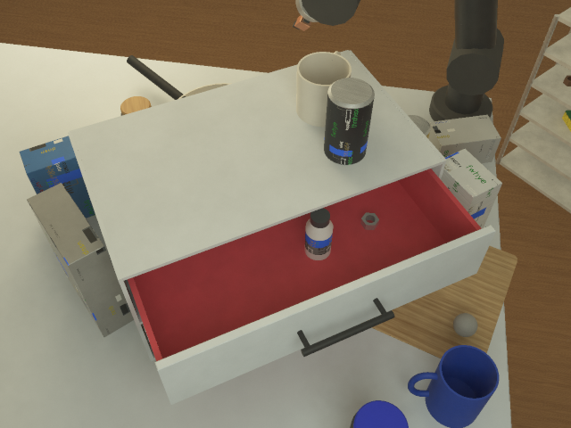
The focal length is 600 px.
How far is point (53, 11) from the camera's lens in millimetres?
3245

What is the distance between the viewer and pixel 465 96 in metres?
1.277

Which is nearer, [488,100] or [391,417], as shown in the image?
[391,417]

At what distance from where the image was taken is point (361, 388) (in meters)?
0.958

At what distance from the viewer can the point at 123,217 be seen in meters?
0.857

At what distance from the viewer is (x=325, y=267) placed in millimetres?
945

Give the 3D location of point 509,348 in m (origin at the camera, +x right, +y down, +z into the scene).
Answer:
(0.753, 0.451, 2.007)

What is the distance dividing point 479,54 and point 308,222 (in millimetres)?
541

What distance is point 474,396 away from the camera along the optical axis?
946mm

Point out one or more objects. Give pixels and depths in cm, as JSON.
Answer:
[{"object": "mug", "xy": [465, 380], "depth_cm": 95.4}, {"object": "ball", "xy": [465, 325], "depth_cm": 98.6}]

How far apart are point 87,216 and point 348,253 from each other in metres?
0.535

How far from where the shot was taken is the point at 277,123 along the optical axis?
979mm

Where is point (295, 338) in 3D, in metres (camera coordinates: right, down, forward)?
(0.014, 0.171, 0.824)

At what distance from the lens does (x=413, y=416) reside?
3.050 feet

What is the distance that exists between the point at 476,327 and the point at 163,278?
0.519 meters

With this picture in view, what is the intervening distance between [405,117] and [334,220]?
0.208 meters

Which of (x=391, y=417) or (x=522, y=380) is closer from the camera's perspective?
(x=391, y=417)

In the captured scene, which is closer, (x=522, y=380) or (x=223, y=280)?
(x=223, y=280)
